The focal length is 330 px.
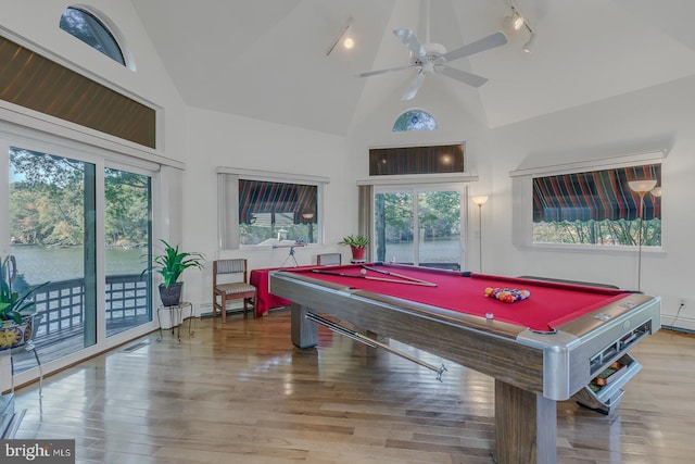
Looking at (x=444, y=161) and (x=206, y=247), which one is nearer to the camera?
(x=206, y=247)

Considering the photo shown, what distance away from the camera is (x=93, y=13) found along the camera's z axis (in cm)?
326

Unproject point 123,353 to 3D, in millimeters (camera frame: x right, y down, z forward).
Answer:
(-2241, 1215, 3266)

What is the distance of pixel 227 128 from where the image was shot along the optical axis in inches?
191

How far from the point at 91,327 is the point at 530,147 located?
6085 mm

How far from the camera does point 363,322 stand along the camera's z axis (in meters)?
2.07

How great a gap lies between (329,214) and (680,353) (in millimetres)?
4675

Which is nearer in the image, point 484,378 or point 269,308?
point 484,378

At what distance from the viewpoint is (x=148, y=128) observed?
12.8 feet

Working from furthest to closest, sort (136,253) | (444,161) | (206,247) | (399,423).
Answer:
(444,161)
(206,247)
(136,253)
(399,423)

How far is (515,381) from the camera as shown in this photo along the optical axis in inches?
52.8

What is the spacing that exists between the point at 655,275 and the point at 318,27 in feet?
17.0

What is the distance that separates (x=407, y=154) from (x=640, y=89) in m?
3.12

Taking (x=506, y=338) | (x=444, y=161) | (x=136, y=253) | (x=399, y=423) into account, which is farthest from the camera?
(x=444, y=161)

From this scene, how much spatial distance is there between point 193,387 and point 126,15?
3895 mm

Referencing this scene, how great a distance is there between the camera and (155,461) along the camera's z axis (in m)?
1.74

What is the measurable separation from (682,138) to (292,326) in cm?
488

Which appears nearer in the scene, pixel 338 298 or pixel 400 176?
pixel 338 298

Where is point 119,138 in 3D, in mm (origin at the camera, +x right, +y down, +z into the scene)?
(-2414, -991, 3467)

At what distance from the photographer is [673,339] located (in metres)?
3.53

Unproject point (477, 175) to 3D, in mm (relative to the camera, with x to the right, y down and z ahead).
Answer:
(2192, -954, 5520)

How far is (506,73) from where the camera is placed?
15.2 feet

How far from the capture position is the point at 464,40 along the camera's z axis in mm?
4539
